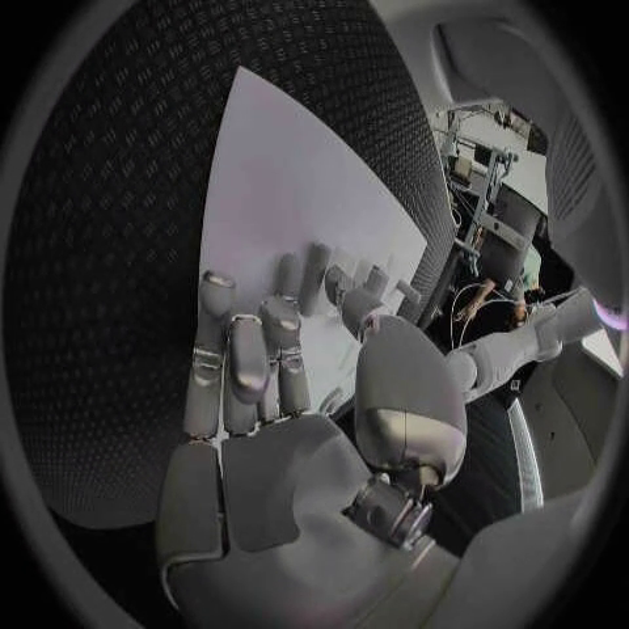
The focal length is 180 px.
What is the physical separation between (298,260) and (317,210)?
1.31 inches

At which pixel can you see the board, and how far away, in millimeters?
[288, 172], 95 millimeters

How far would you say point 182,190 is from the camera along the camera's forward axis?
68 millimetres

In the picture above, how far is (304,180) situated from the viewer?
10.3cm

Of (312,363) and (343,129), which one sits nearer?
(343,129)

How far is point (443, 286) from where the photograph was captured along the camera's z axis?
118.6cm

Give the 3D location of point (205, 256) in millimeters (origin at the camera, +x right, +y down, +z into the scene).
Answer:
(-60, -26, 88)

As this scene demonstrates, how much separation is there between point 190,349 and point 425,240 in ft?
1.28

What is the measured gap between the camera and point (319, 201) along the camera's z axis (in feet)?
0.39

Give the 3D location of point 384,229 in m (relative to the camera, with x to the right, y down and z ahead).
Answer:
(0.087, -0.077, 0.183)

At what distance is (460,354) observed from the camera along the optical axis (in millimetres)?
325

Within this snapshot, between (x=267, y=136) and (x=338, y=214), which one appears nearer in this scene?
(x=267, y=136)

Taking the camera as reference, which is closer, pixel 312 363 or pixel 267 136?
pixel 267 136

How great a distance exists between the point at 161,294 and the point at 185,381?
0.07 metres

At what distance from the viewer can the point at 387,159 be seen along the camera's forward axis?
13.9 centimetres

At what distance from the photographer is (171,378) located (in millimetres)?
108

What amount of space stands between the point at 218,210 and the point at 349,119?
0.11 meters

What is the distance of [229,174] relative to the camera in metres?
0.08
